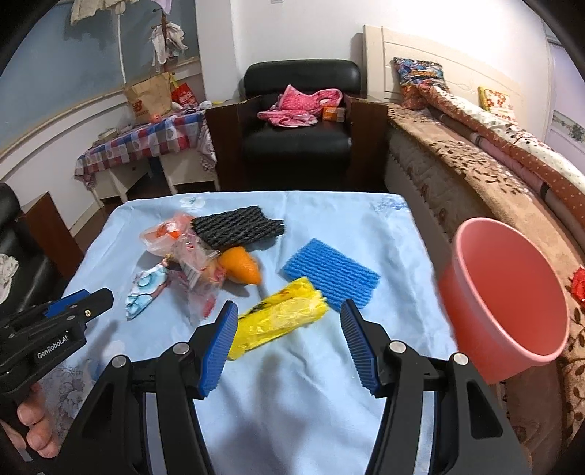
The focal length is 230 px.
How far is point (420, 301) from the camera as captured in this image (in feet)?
0.622

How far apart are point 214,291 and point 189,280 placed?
0.023 metres

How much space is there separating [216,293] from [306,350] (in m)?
0.091

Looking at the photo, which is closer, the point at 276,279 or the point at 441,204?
the point at 276,279

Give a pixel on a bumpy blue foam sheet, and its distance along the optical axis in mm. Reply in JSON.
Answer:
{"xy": [329, 272], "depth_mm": 222}

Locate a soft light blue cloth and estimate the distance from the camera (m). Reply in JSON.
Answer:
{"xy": [329, 384], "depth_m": 0.152}

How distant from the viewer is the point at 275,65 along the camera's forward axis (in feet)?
3.839

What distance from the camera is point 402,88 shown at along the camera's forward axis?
1.096 m

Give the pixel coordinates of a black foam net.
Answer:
(238, 227)

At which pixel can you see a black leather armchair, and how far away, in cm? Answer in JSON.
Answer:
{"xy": [296, 139], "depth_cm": 101.6}

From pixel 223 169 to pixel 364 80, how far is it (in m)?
1.159

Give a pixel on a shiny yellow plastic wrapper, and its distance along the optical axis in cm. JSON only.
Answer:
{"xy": [278, 322], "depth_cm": 16.7}

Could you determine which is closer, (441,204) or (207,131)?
(441,204)

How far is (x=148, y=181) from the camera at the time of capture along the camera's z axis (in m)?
1.642

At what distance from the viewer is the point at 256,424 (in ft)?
0.426

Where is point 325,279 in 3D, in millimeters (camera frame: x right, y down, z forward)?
(34, 31, 217)

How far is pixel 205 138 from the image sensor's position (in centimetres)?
102.6

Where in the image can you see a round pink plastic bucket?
(505, 300)

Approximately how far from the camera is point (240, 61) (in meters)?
1.226

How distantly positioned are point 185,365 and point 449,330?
21.5 cm

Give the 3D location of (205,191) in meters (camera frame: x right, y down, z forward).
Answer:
(-0.571, -0.375, 1.396)

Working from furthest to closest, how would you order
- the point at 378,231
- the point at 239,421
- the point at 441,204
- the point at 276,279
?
the point at 441,204 > the point at 378,231 > the point at 276,279 > the point at 239,421

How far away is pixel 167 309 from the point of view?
0.209 m
